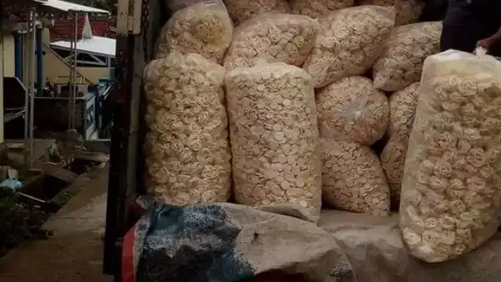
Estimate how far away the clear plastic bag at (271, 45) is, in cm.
259.2
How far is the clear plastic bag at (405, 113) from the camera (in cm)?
251.2
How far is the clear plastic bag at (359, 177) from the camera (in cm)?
249.0
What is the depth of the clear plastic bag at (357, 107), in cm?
252.1
